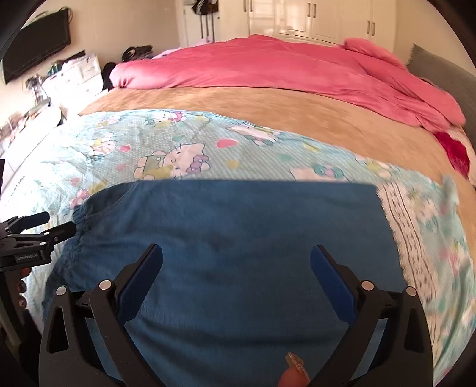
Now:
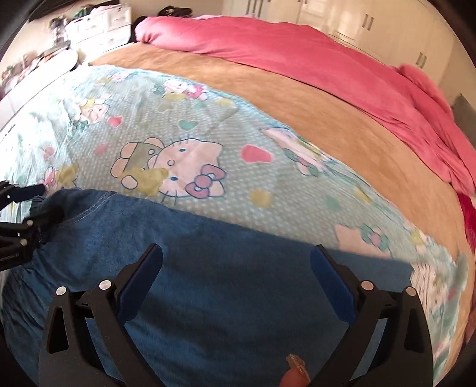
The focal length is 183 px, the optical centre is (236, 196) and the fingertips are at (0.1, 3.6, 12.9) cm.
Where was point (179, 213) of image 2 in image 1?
[185, 180]
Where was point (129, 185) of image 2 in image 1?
[149, 179]
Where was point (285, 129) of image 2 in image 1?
[244, 124]
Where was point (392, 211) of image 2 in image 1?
[341, 152]
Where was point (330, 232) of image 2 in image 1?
[286, 173]
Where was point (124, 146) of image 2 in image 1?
[138, 161]
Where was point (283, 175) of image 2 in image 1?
[246, 149]
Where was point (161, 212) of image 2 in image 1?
[174, 182]
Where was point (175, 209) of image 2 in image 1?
[181, 179]
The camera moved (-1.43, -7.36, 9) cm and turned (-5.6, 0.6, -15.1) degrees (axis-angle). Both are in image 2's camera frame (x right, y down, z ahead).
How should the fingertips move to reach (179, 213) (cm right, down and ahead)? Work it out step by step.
In image 1: (185, 180)
Lens distortion: small
Without the rotation = (185, 180) rotated by (5.6, -0.6, 15.1) degrees = (190, 149)
Parallax in y = 149 - 213 = -64 px
Pixels from centre = 149 - 196 = -47 px
Depth = (focal length * move down - pixels from centre * move ahead) / parallax = (183 * (-7.36) - (-47) * 9) / (-64) = (-1346.88 - (-423)) / (-64) = -923.88 / (-64) = 14.4 cm
Right of the camera = (x - centre x) * depth / focal length = (179 - 236) * 14.4 / 183 = -4.5 cm
Down from the camera = (y - centre y) * depth / focal length = (213 - 196) * 14.4 / 183 = 1.3 cm
From the fingertips = (right, down, depth) - fingertips = (-4.5, 1.3, 14.4) - (0.1, 3.6, 12.9) = (-4.6, -2.3, 1.5) cm
Between the fingers? no
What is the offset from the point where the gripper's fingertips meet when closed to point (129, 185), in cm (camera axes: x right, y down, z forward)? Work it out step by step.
In image 1: (149, 179)
Lens distortion: too large to triangulate
Depth by eye ~ 16.2 cm
Right of the camera ~ -10.7 cm
Down from the camera ~ -1.1 cm
From the fingertips = (right, down, depth) - fingertips = (-10.7, -1.1, 16.2) - (0.1, 3.6, 12.9) = (-10.8, -4.7, 3.3) cm
Between the fingers? no
